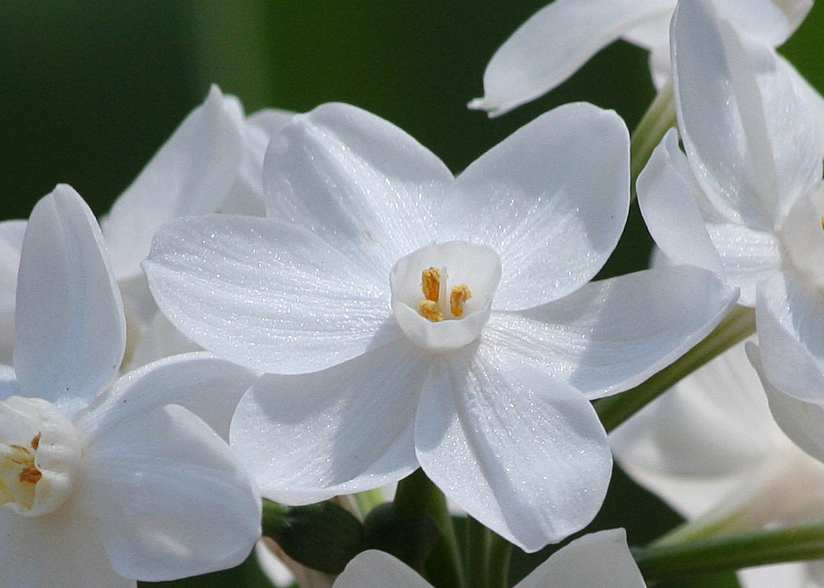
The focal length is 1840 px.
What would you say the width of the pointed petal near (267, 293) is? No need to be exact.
9 mm.
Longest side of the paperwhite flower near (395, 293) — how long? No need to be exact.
35 mm.
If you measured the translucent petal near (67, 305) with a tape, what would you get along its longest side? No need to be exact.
14 mm.
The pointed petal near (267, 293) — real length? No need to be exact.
16 mm.
